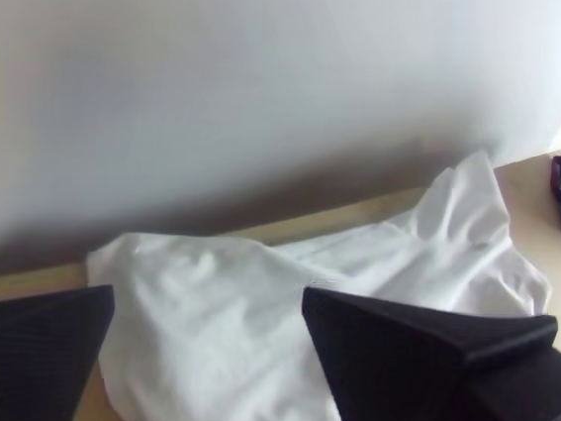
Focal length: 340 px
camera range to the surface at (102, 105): 33.5 cm
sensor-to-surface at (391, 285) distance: 36.1 cm
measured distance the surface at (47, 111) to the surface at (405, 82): 48.8 cm
